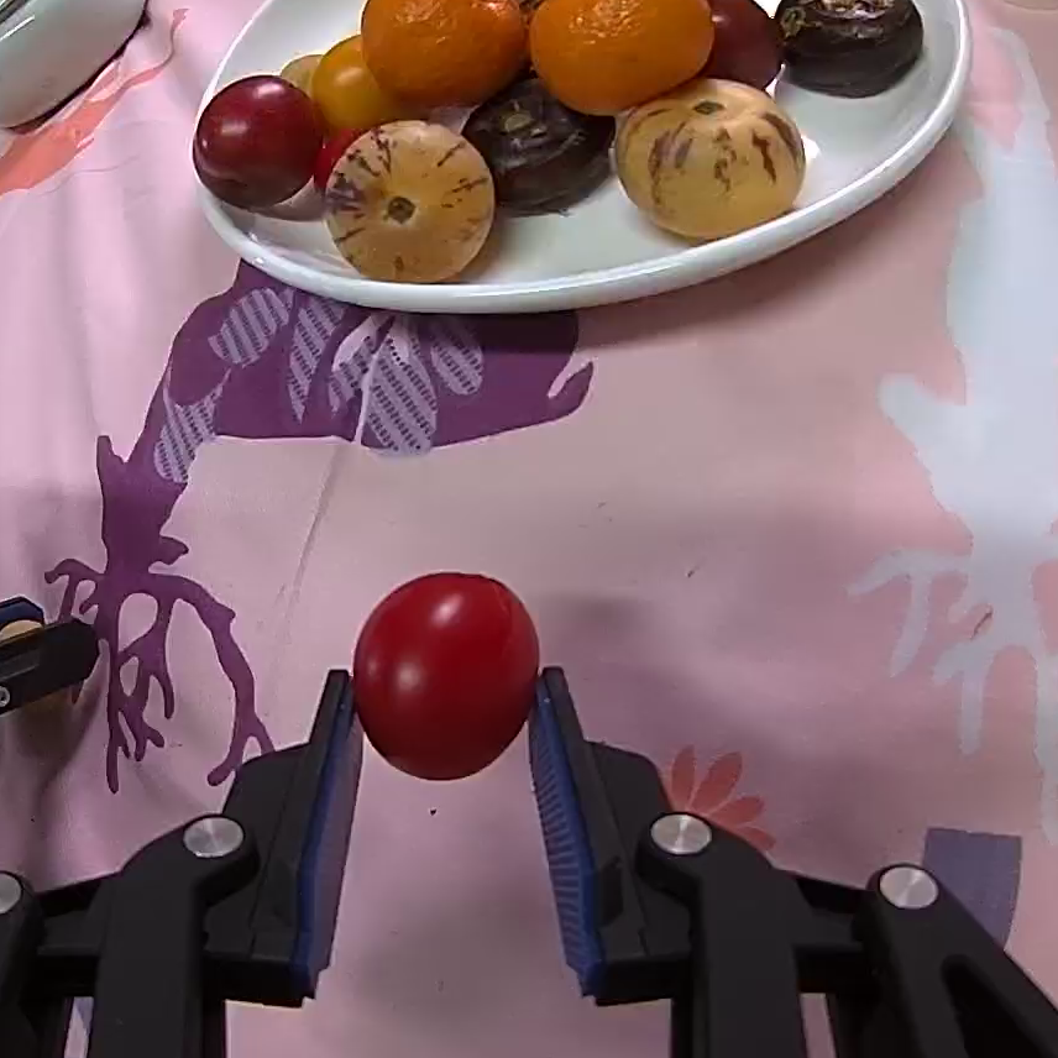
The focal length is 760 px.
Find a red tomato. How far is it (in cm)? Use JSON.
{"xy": [443, 672], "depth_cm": 10.9}
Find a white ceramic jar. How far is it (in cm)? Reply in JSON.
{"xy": [58, 9], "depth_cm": 32.4}
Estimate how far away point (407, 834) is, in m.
0.158
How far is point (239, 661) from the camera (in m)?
0.188
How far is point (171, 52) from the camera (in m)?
0.330
